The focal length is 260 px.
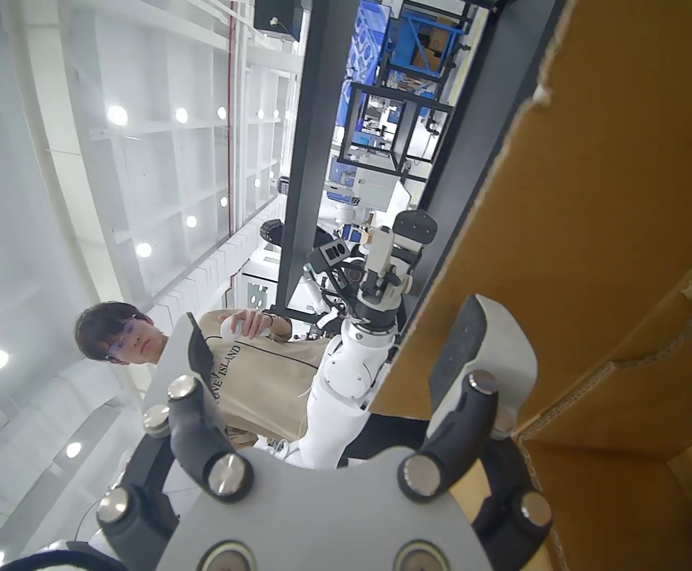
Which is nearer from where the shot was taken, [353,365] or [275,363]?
[353,365]

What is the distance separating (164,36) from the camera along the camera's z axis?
3238mm

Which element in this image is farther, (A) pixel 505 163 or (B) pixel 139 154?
(B) pixel 139 154

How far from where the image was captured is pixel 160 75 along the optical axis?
134.19 inches

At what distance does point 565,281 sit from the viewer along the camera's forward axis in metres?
0.109

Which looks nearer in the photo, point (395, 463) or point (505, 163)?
point (395, 463)

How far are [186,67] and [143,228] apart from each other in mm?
2596

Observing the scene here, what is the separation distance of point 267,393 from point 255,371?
0.075 meters

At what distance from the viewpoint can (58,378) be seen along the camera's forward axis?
2.807 meters

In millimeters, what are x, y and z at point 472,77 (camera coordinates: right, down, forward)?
(304, -486, 555)

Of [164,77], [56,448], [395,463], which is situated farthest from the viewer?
[164,77]

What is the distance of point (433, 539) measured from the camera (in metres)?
0.048

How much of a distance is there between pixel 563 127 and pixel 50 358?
442.0 centimetres

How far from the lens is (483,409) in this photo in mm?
67

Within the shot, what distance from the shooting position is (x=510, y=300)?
117 mm

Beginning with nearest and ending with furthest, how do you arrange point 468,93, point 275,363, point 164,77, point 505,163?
point 505,163 → point 468,93 → point 275,363 → point 164,77

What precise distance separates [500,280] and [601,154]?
0.182 ft

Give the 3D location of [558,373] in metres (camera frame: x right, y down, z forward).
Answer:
(0.125, 0.048, 0.143)

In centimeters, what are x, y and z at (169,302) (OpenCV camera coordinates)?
(-260.0, 20.8, 395.0)

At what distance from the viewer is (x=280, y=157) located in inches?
230.39

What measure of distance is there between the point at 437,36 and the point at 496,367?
10.789 ft

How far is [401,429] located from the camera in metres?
0.769

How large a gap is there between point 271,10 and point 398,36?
149.0cm
